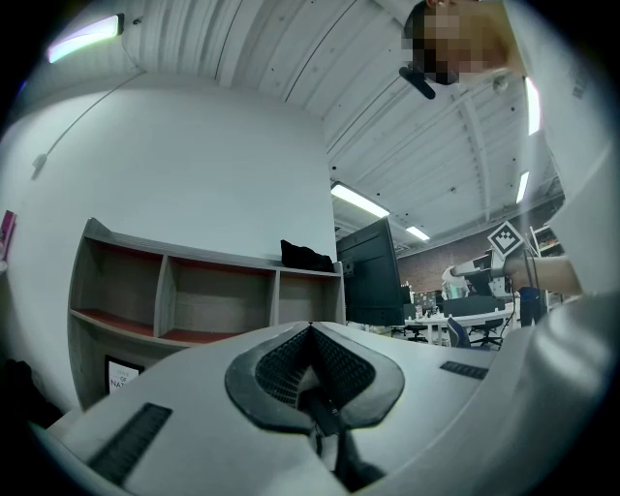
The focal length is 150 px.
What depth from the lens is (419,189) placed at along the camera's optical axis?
2.213 meters

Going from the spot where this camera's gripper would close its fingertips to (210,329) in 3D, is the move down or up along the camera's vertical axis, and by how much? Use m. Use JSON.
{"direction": "down", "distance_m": 0.217}

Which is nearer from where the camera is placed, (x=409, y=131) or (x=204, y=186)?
(x=204, y=186)

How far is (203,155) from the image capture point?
525 millimetres

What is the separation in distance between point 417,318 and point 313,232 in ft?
7.495

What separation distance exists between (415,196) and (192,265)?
333.9 centimetres

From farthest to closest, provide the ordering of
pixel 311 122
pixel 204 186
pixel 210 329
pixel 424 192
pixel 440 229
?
pixel 440 229 → pixel 424 192 → pixel 311 122 → pixel 204 186 → pixel 210 329

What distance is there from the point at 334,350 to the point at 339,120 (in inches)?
76.23

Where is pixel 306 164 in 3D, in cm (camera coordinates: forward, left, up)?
(86.6, 1.5, 53.5)

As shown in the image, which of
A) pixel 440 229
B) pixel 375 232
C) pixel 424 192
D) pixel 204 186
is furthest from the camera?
pixel 440 229

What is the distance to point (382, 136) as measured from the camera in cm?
142.0

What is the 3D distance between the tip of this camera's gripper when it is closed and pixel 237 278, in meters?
0.465

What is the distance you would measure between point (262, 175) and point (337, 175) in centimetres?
173.8

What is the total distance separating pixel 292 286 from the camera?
0.587 meters

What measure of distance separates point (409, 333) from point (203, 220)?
471.7 centimetres

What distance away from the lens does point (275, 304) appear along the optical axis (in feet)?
1.309

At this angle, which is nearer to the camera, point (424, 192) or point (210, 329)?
point (210, 329)

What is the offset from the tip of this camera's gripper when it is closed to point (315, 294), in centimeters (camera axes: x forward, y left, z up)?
(51.8, -2.0, -16.0)

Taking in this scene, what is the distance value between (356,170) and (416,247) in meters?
4.045

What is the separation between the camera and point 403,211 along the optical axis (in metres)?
2.916

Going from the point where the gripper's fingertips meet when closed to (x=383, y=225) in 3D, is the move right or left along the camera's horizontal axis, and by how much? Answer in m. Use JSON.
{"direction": "right", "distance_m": 0.504}

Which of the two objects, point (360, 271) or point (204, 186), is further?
point (360, 271)

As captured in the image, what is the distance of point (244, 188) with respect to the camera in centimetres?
59.2

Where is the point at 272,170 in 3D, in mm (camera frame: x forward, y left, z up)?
(703, 190, 400)

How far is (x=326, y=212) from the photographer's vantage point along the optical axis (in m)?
0.821

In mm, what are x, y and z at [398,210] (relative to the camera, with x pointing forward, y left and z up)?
(2894, -1987, 808)

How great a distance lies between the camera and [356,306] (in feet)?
3.337
